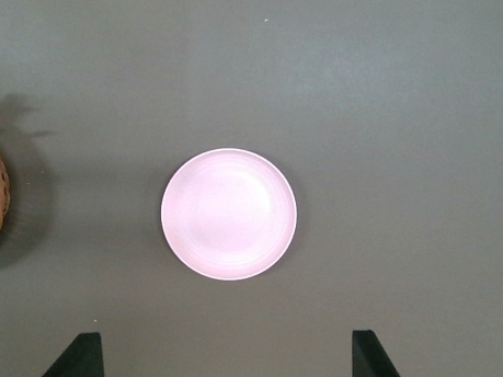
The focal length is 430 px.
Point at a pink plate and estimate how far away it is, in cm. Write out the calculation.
Position in the image: (229, 215)
Opposite edges: (160, 214), (296, 214)
Size in the image = 296 - 160 = 136 px
Actual size: about 19.9 cm
Depth = focal length * actual size / size in the image = 430 * 19.9 / 136 = 62.9 cm
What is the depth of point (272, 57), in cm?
60.7
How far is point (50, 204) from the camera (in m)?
0.642
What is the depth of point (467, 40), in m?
0.602
